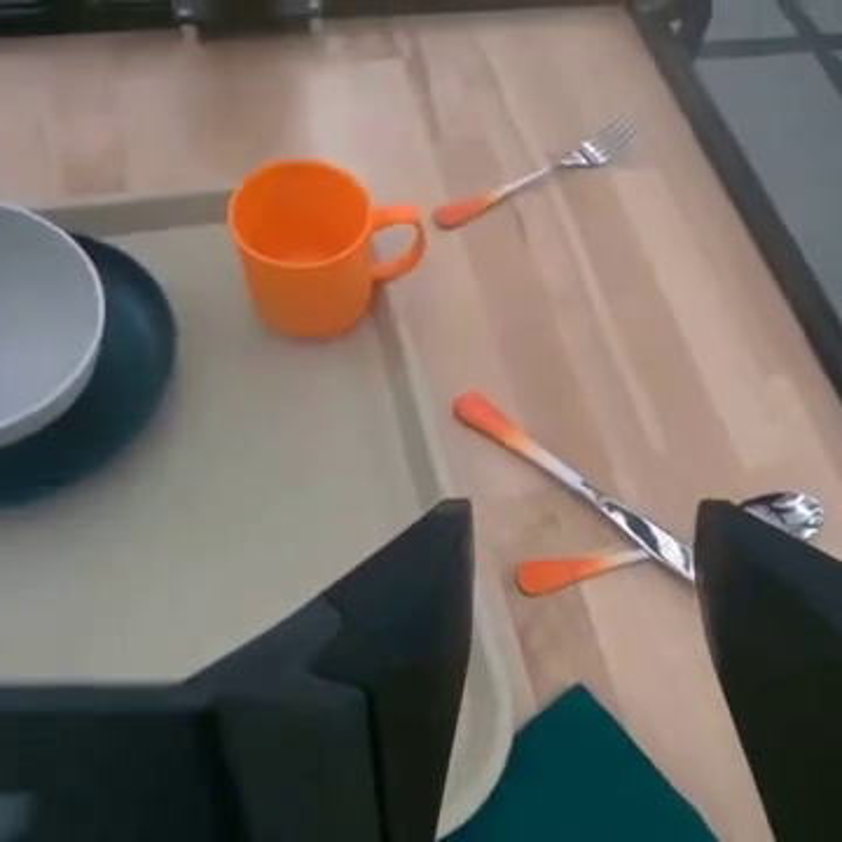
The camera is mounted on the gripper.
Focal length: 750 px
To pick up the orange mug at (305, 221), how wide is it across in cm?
10.5
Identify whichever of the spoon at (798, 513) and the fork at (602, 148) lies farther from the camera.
fork
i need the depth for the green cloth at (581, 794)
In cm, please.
41.1
